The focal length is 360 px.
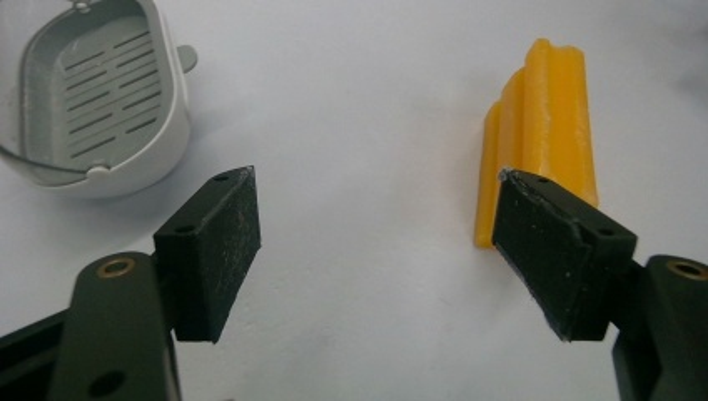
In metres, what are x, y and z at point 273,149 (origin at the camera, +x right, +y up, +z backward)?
(-0.052, 0.033, -0.233)

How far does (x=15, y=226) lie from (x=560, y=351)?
302 millimetres

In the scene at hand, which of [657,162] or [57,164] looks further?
[657,162]

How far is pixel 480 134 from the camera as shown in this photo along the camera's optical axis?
0.255 metres

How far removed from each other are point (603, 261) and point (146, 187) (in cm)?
22.4

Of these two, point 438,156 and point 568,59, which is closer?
point 568,59

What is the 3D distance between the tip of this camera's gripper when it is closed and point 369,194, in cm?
11.6

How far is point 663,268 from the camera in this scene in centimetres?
6.8

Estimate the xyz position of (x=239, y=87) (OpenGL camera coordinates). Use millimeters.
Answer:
(-80, 79, -253)

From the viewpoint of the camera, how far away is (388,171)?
0.233 metres

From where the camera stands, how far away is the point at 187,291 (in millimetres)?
76

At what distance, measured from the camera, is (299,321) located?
18.6cm

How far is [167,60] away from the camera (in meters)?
0.189

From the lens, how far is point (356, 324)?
0.617 feet

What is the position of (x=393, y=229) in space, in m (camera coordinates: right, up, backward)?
(0.023, -0.017, -0.215)

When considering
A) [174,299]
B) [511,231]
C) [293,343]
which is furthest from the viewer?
[293,343]

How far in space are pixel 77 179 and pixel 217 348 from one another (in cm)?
10.3

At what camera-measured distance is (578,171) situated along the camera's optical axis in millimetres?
164

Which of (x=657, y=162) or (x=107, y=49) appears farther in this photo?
(x=657, y=162)

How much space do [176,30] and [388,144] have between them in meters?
0.184

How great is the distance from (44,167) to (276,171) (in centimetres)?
11.3

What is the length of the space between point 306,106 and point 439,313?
0.159 m

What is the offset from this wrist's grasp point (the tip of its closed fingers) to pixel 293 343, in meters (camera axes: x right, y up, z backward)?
(-0.035, -0.076, -0.074)

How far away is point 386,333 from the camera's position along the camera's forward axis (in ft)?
0.616

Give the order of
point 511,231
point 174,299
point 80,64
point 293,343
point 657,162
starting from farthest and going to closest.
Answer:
point 657,162 > point 80,64 > point 293,343 > point 511,231 > point 174,299

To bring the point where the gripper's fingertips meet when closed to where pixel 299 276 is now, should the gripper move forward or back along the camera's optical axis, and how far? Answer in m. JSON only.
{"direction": "forward", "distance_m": 0.089}

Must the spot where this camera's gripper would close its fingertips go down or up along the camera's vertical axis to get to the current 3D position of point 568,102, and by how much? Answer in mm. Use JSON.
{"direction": "up", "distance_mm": 45}
